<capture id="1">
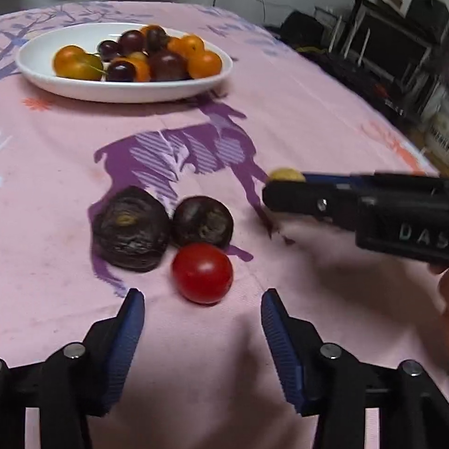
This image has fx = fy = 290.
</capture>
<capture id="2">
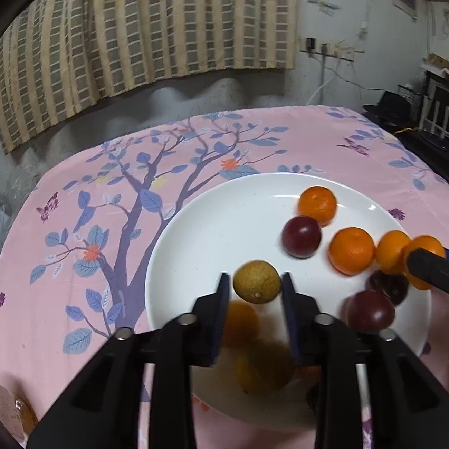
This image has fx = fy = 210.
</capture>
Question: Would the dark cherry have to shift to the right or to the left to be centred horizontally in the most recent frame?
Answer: left

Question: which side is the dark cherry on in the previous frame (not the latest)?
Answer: left

